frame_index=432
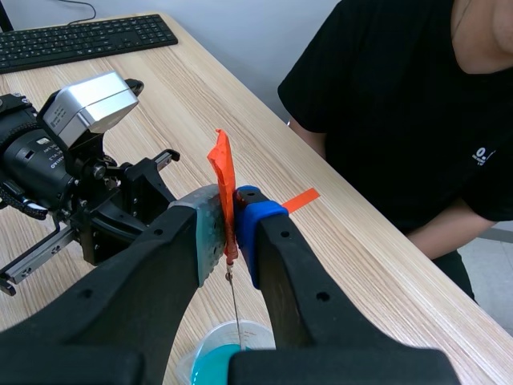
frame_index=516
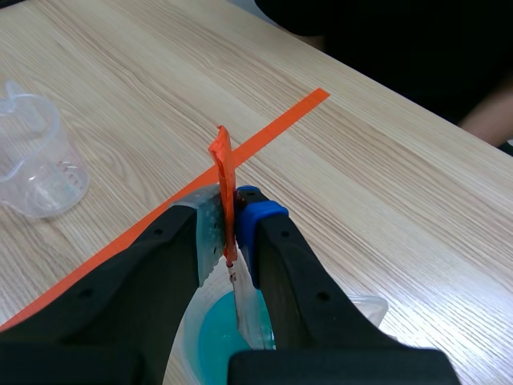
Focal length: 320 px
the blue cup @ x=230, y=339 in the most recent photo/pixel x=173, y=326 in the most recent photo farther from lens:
the blue cup @ x=230, y=339 in the most recent photo
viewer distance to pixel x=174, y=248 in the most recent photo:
0.087 metres
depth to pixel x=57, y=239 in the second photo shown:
0.299 metres
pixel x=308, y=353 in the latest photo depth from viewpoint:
0.045 metres
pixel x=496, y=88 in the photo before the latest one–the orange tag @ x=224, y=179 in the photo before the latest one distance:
0.474 metres
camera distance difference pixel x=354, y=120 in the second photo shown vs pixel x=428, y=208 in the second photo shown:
0.064 metres
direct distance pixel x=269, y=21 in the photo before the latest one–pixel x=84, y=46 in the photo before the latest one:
0.442 metres
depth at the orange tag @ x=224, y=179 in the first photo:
0.111 metres
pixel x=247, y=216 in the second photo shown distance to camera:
0.106 metres
